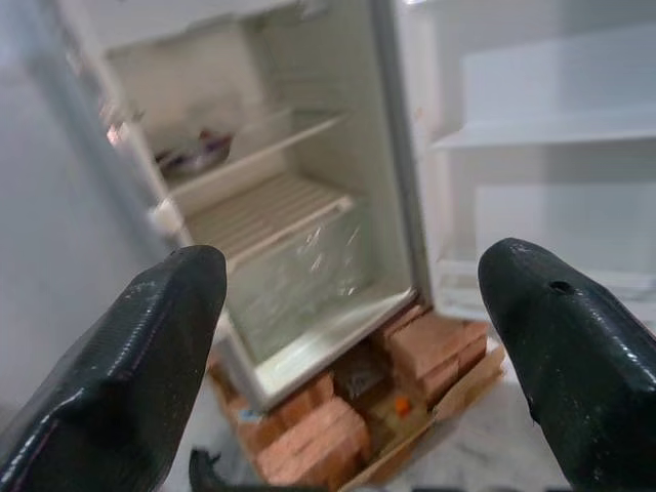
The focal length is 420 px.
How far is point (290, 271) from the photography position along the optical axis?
796 millimetres

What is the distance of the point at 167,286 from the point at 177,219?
0.481 m

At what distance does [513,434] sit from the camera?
0.842 m

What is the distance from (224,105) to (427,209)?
19.86 inches

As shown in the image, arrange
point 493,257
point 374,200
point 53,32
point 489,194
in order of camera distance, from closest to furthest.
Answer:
point 493,257, point 53,32, point 489,194, point 374,200

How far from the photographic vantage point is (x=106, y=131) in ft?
1.502

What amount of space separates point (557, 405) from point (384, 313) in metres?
0.814

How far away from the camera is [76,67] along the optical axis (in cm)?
43.1

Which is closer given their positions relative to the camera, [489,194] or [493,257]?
[493,257]

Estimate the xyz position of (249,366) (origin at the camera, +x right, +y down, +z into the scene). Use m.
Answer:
(-0.138, 0.205, 0.705)

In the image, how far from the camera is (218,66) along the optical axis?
2.804 ft

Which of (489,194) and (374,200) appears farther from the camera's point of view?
(374,200)

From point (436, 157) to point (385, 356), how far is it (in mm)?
513

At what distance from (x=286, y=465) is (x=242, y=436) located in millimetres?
102

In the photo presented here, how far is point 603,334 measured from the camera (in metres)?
0.062

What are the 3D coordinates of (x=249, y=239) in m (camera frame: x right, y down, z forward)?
(-0.149, -0.012, 0.762)

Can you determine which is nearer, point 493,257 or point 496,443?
point 493,257

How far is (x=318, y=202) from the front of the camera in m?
0.824

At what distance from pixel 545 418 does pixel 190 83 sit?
90.0cm

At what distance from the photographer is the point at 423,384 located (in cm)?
85.7

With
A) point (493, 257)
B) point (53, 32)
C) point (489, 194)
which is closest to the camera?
point (493, 257)

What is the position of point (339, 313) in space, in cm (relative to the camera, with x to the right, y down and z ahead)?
(1.9, 14.4, 88.9)

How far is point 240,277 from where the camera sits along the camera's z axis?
729 mm
